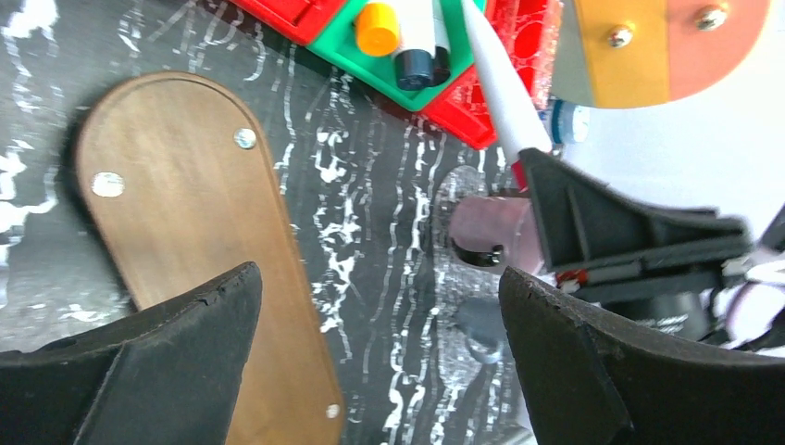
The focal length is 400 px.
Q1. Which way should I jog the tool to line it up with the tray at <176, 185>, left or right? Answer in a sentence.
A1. Measured against the claw, the tray at <176, 185> lies left.

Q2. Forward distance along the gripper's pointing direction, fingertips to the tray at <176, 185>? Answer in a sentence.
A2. Moving straight along its axis, the tool tip reaches the level of the tray at <176, 185> after 7.0 centimeters.

